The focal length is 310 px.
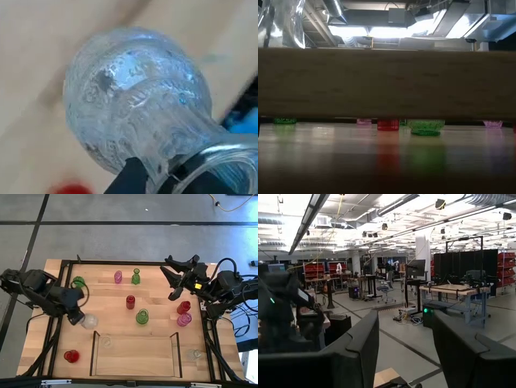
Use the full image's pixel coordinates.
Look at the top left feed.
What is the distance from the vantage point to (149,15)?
39.2cm

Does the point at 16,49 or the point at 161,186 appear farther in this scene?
the point at 16,49

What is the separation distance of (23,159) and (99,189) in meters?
0.120

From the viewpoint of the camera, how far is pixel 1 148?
38.4 cm

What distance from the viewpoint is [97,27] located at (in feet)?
1.355

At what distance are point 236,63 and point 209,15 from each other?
85 mm

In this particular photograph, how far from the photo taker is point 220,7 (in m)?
0.435

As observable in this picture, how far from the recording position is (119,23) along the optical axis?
0.426 meters

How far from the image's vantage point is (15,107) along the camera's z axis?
384mm

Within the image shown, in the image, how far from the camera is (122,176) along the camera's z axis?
87 millimetres

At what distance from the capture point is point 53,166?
41.5 centimetres

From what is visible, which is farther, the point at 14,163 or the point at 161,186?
the point at 14,163

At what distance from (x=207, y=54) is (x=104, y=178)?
23.2 centimetres

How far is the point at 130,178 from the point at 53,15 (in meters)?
0.340

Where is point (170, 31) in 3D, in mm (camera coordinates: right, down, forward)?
(54, -84, 408)

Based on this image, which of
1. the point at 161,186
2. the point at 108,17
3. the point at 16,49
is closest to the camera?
the point at 161,186

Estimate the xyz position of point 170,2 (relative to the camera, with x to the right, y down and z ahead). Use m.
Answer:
(0.053, -0.120, 0.401)
